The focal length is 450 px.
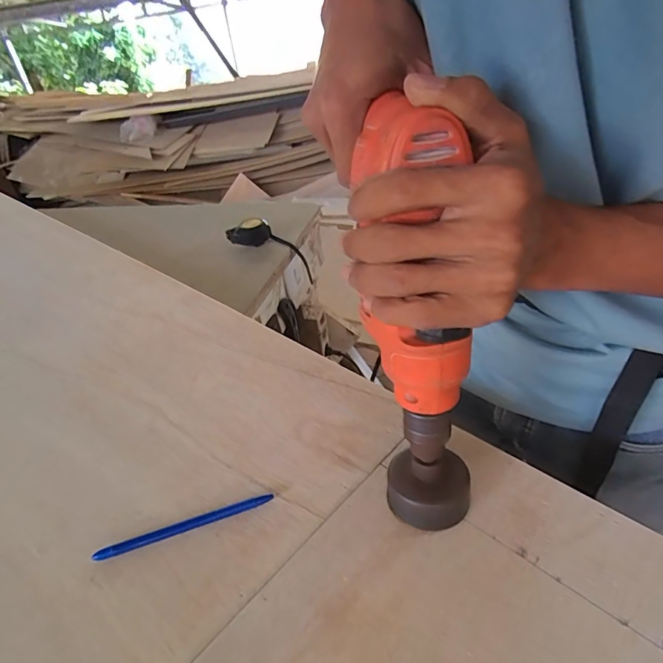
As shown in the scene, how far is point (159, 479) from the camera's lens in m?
0.40

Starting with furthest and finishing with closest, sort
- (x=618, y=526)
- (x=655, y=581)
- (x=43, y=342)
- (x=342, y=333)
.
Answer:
(x=342, y=333) → (x=43, y=342) → (x=618, y=526) → (x=655, y=581)

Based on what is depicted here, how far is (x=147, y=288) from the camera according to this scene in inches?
26.97

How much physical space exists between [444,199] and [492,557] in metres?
0.25

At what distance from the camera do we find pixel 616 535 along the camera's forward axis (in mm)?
323

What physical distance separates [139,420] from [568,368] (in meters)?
0.42

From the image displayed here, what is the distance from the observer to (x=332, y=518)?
1.143ft

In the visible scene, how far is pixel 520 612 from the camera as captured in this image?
28.5 cm

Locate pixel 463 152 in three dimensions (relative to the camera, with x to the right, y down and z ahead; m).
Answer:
(0.065, -0.089, 0.223)

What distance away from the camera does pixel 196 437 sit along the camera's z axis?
43.2 cm

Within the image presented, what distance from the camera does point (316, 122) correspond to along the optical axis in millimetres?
291

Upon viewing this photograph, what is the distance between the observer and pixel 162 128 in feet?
7.75

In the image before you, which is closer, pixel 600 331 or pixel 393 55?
pixel 393 55

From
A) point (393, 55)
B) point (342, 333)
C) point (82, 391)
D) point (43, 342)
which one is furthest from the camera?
point (342, 333)

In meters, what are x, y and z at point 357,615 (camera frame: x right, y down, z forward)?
(0.017, 0.184, 0.291)

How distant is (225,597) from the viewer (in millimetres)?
308

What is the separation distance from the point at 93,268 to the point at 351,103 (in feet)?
2.11

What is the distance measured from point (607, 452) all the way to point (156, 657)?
39.5 cm

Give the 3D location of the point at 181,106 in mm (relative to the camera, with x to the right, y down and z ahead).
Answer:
(-828, -1241, 2484)

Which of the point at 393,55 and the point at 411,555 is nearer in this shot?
the point at 393,55

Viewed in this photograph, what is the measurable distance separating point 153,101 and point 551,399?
2.75 metres

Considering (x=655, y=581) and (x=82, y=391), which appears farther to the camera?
(x=82, y=391)

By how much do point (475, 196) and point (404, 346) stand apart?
0.09 metres
